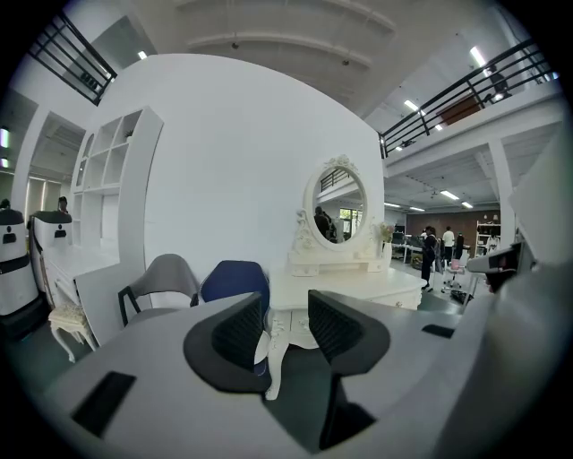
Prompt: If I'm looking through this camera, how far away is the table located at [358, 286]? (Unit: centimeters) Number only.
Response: 62.2

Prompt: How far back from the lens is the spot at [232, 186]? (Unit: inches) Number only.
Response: 33.2

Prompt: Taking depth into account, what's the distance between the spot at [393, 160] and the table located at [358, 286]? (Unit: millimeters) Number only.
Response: 3491

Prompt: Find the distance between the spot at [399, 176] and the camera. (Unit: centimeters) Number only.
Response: 264.4

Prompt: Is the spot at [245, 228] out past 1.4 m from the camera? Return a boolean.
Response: false

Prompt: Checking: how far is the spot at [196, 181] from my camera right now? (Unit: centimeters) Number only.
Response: 80.6

